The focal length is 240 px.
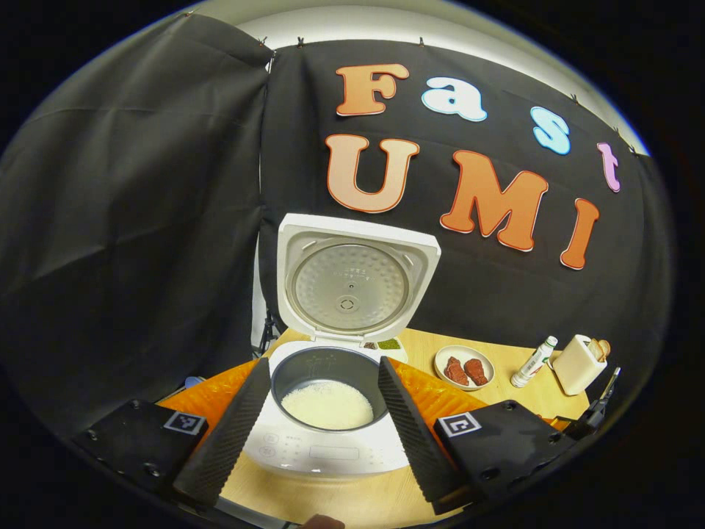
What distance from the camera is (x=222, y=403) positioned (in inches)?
3.10

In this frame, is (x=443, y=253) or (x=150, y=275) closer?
(x=150, y=275)

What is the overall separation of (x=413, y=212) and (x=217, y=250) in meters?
0.72

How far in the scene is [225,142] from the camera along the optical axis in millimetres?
636

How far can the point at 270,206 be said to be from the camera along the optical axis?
0.98 m

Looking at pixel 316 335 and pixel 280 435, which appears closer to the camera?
pixel 280 435

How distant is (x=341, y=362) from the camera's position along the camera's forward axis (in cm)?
43.0

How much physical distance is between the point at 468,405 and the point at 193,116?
864mm

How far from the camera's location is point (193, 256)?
0.65 meters

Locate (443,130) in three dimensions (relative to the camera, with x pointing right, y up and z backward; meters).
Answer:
(0.318, 0.499, -0.621)

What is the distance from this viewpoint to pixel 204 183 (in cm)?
61.2

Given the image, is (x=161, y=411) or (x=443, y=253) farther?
(x=443, y=253)

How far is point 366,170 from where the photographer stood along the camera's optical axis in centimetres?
77.9

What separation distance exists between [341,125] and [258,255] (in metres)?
0.76

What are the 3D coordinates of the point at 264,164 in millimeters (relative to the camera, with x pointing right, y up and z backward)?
(-377, 504, -898)

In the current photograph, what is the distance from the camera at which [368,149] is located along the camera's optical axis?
746 millimetres

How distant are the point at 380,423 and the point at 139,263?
669 millimetres
